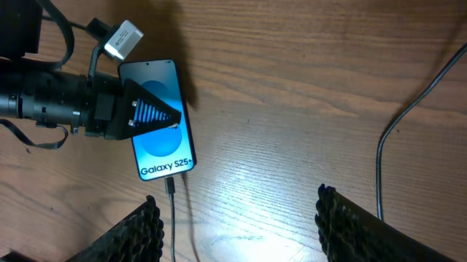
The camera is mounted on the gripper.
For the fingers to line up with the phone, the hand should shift 9.1 centimeters to the left.
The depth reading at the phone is 31.0 centimeters.
